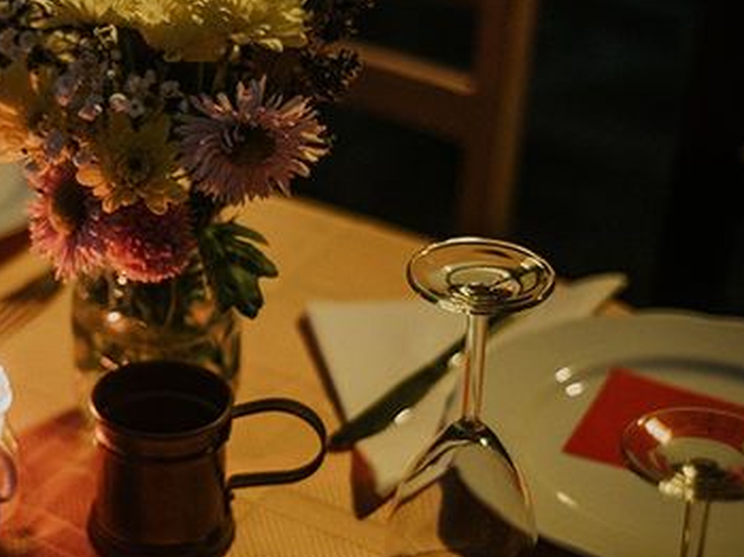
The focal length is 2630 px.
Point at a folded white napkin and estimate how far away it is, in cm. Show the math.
Location: (413, 343)
Endpoints: (336, 394), (621, 275)
Size in pixels = √((621 - 336)² + (394 - 275)²) = 309 px
Real size ≈ 16.9 cm
Distance = focal length · real size / size in pixels = 2630 · 16.9 / 309 = 143.8 cm
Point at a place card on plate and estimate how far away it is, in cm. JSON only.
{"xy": [632, 407], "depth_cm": 137.4}
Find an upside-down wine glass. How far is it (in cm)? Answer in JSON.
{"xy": [466, 462], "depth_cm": 129.6}
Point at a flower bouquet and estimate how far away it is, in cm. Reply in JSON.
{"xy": [166, 96], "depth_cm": 122.8}
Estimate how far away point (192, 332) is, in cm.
133.7
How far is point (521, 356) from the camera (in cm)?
141.4
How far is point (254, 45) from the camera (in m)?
1.242
